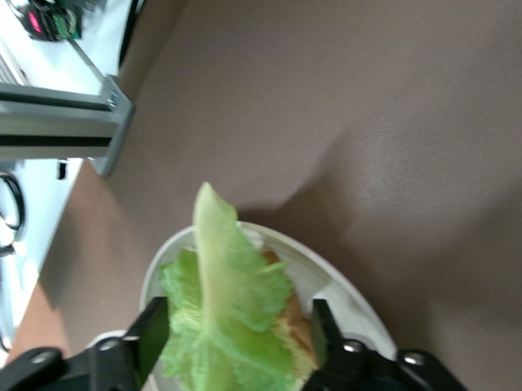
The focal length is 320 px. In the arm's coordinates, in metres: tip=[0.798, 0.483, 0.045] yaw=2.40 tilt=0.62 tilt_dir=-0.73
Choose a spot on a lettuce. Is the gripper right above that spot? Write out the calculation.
Lettuce: at (227, 345)
Going straight down, the gripper lands at: (243, 310)
Gap right in the image ≈ -0.007 m
Gap up in the image ≈ -0.020 m
Image right, in the arm's axes = (cos(yaw), sin(yaw)) = (cos(2.40), sin(2.40)) = (-0.737, 0.675)
Image up, in the arm's axes = (-sin(yaw), cos(yaw)) = (-0.675, -0.737)
Move = gap right × image right + gap up × image up = -0.007 × (-0.737, 0.675) + (-0.020) × (-0.675, -0.737) = (0.019, 0.010) m
Target = tip + move = (0.798, 0.483) + (0.019, 0.010) = (0.817, 0.493) m
Length of the move = √(0.019² + 0.010²) = 0.021 m
Lined up (within 0.02 m)? 0.021 ≥ 0.02, so no
